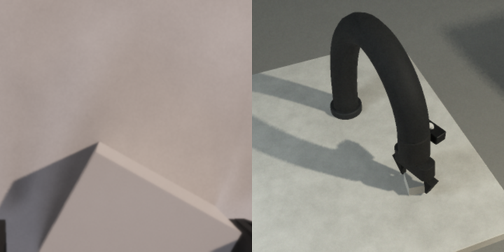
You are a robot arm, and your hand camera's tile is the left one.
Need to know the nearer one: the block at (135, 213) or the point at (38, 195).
The block at (135, 213).

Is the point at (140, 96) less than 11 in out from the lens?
Yes.

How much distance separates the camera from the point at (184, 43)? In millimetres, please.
Around 140 mm.

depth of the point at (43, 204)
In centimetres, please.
Around 14.2 cm.

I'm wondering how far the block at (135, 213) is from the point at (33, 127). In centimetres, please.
Around 5.2 cm.

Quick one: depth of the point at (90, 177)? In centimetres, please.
Around 11.2 cm.

